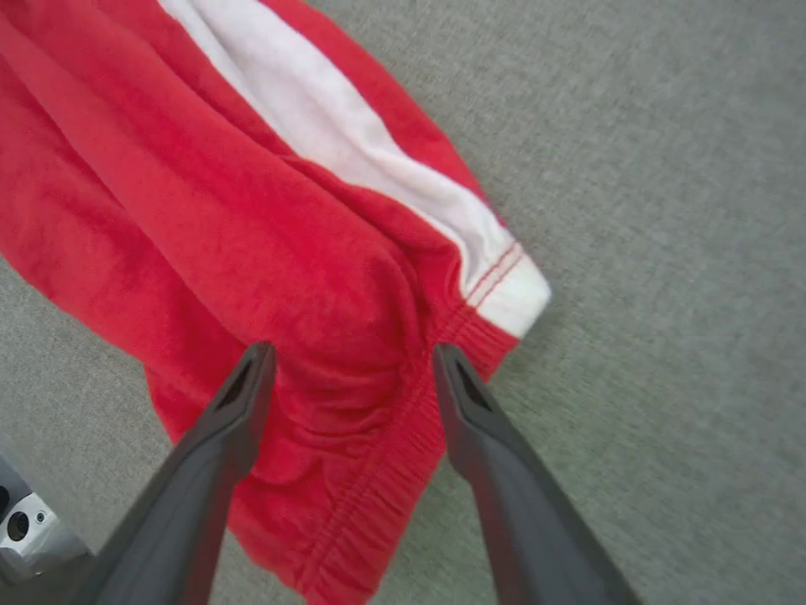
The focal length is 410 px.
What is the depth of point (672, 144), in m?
0.131
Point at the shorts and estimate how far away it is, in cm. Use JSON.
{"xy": [224, 219], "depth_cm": 12.5}
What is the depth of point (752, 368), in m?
0.119
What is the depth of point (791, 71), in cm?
13.2
